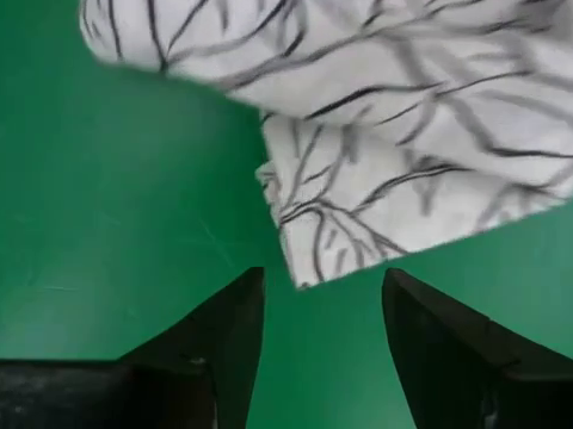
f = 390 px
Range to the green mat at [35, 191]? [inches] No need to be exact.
about 5in
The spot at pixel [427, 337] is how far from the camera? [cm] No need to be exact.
about 8cm
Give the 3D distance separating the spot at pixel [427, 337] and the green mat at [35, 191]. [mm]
about 140mm
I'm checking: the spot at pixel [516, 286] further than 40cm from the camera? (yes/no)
no
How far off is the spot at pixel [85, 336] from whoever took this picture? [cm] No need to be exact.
about 15cm
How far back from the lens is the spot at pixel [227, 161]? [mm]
about 144mm
